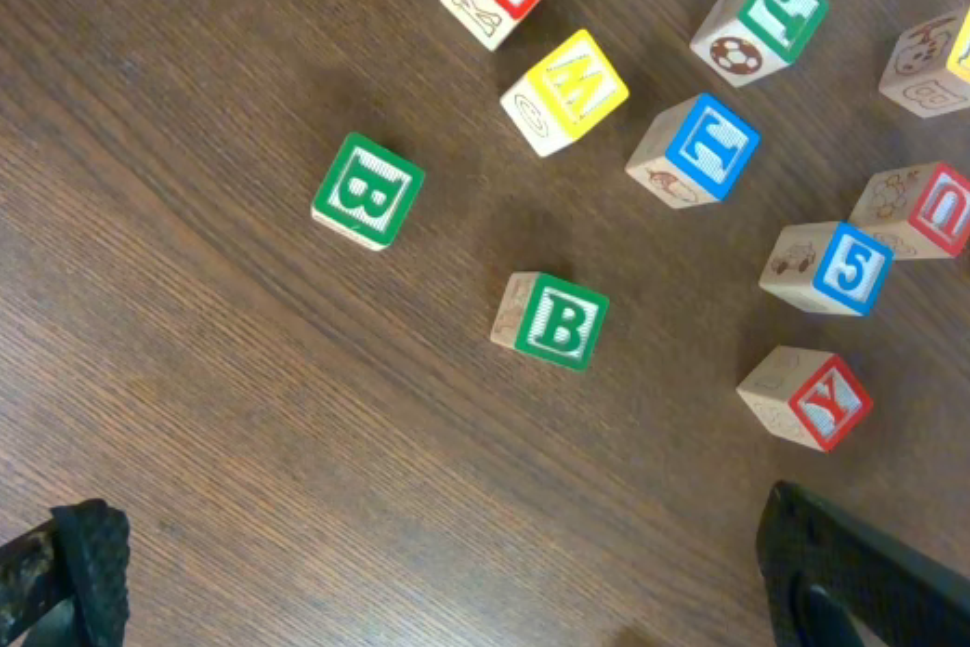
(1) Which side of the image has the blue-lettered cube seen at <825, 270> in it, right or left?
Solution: Right
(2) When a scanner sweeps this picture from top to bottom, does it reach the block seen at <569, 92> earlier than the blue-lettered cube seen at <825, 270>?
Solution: Yes
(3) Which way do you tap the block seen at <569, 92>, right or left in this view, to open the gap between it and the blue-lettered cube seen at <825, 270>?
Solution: Left
